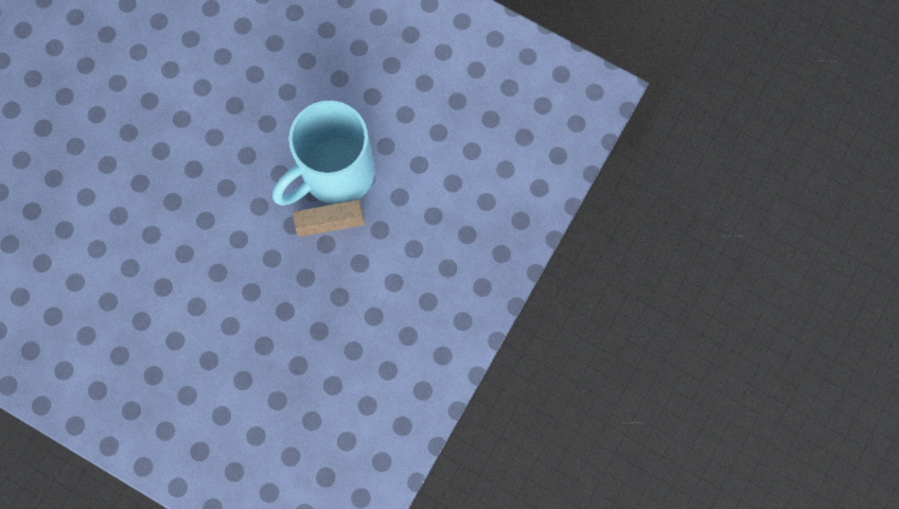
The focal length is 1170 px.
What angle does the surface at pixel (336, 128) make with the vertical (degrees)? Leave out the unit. 0
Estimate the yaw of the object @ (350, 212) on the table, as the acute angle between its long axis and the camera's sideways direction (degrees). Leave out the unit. 11
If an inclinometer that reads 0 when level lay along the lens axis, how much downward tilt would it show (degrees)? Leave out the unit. 78
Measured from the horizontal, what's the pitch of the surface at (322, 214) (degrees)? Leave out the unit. 0
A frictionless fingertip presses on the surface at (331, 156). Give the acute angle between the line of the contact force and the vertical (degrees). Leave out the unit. 0
